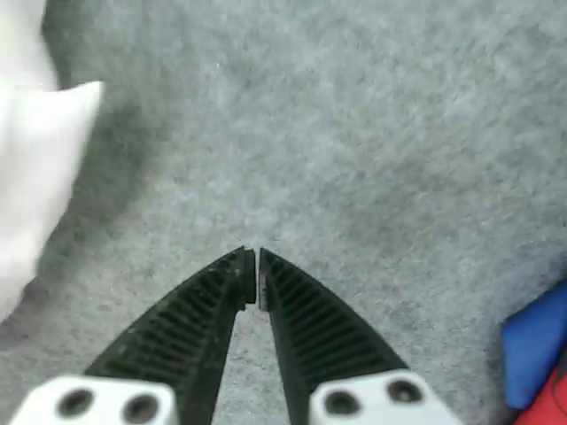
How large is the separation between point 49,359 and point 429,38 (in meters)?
0.21

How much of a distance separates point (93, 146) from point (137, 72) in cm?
3.3

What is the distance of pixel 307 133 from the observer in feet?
0.45

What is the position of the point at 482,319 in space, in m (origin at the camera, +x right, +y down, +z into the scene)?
(0.087, 0.047, 0.172)

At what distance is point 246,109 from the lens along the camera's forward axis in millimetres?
134

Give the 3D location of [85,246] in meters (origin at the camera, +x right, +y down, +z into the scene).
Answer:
(-0.079, 0.015, 0.165)

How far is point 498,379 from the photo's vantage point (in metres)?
0.19

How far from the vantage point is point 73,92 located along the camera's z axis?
0.12 metres

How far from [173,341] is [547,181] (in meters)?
0.13

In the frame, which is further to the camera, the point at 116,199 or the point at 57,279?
the point at 57,279

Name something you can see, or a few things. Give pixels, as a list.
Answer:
- white shirt [34, 159]

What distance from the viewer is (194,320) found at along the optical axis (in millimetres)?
96

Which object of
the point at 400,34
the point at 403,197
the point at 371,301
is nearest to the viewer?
the point at 400,34

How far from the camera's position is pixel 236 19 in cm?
12.1

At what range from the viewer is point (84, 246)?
165 mm

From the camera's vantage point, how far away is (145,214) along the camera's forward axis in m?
0.16

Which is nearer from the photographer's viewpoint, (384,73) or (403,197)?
(384,73)

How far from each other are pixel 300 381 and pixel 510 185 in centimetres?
10.7
